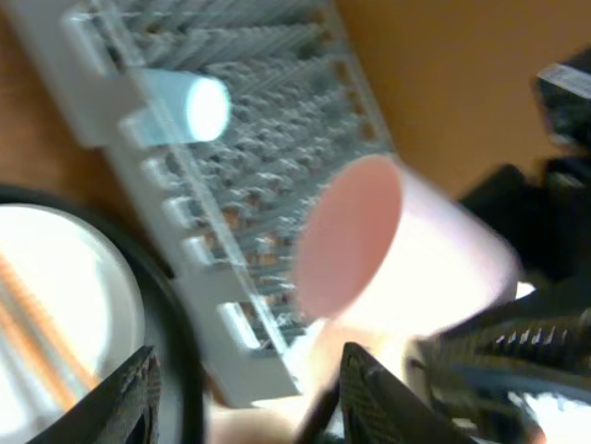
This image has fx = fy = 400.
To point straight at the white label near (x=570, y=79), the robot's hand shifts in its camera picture up.
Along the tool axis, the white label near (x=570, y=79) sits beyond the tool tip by 95 millimeters.
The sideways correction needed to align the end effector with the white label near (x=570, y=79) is 126 millimeters to the right.
